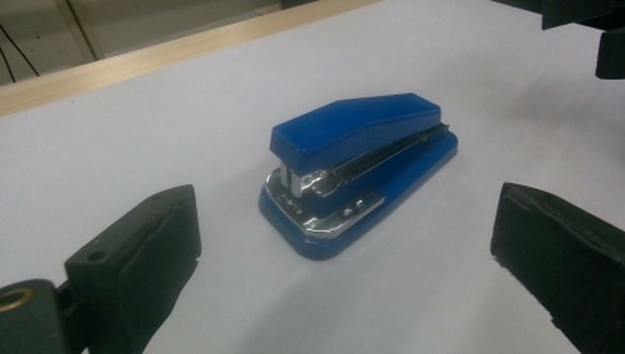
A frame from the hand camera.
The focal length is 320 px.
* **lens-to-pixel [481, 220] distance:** 17.9 cm.
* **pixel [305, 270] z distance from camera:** 15.5 cm.
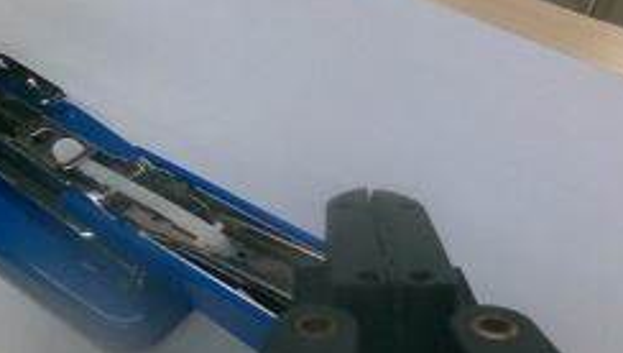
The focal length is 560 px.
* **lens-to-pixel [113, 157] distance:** 14.7 cm.
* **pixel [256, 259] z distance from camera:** 12.3 cm.
